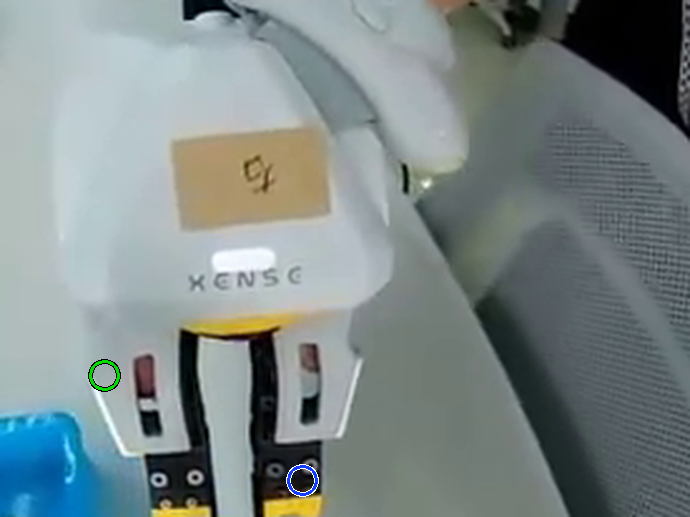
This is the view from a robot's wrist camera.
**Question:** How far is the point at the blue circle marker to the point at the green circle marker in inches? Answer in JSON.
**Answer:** {"result_in": 2.9}

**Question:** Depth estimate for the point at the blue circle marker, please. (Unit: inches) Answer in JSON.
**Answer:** {"result_in": 6.6}

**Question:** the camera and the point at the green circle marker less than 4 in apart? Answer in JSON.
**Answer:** {"result": false}

